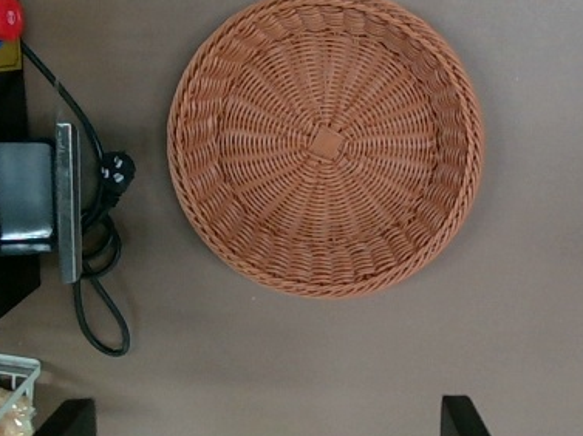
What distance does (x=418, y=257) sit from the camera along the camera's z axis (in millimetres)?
573

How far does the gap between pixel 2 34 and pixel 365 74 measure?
12.61 inches

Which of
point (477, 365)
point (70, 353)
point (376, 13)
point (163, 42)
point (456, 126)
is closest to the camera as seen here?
point (376, 13)

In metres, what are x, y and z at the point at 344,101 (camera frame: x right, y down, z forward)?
(0.051, -0.113, 0.573)

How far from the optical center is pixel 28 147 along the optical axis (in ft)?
1.86

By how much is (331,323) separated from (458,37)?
0.33 meters

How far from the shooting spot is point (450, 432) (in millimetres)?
136

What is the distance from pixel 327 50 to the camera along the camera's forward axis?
0.56 m

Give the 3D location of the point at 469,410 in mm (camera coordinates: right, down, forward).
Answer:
(41, 44, 137)

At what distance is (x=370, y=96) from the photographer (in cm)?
56.8

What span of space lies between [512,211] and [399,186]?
4.87 inches

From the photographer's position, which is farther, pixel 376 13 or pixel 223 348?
pixel 223 348

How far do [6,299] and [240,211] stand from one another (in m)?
0.23

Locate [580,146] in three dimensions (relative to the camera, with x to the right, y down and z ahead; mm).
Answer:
(292, -72, 576)

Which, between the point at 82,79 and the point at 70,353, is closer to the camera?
the point at 82,79

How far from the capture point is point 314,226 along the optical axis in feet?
2.02

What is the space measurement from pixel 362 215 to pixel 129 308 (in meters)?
0.28

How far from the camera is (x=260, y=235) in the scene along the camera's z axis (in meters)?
0.61

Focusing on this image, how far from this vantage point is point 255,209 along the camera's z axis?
2.023 feet

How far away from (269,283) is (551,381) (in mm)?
337

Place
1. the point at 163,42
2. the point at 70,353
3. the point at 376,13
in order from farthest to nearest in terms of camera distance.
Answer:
the point at 70,353, the point at 163,42, the point at 376,13

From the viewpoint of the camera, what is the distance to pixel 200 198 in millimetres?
590

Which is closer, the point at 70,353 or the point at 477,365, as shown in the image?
the point at 477,365
